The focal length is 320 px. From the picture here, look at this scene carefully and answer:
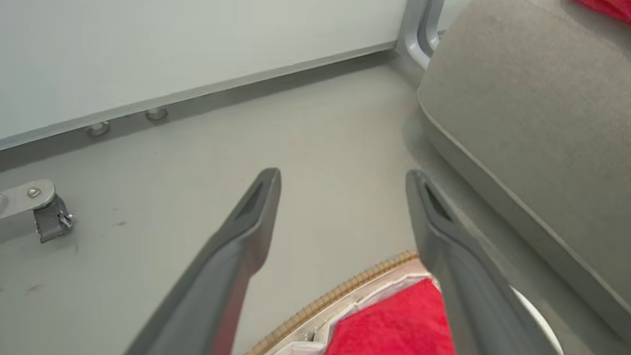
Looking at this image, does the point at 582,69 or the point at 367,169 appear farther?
the point at 367,169

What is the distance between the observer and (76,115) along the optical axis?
497mm

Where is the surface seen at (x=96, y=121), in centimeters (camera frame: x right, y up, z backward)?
(-36.0, 9.2, -52.2)

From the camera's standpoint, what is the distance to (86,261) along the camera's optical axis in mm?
453

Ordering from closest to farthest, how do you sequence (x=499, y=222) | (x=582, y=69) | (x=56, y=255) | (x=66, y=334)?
(x=582, y=69), (x=66, y=334), (x=56, y=255), (x=499, y=222)

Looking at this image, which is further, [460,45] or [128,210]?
[128,210]

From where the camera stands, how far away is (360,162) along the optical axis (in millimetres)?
591

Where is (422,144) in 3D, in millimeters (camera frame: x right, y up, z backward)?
(218, 67, -623)

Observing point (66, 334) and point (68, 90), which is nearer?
point (66, 334)

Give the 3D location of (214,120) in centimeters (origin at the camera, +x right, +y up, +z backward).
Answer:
(-20.0, 11.4, -62.9)

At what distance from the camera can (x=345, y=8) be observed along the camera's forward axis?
0.59 metres

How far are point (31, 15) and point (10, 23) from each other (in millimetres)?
26

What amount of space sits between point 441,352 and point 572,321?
287mm

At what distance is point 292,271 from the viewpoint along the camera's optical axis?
0.46m

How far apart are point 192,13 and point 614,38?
1.765ft

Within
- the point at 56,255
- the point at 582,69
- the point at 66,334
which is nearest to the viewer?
the point at 582,69

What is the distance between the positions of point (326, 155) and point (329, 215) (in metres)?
0.13

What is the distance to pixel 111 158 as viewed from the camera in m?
0.56

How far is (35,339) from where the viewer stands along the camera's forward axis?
1.288 feet

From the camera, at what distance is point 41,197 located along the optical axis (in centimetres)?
42.4

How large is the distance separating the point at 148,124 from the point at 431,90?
20.71 inches

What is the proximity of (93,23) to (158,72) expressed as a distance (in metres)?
0.11

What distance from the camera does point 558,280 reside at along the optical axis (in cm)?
47.4
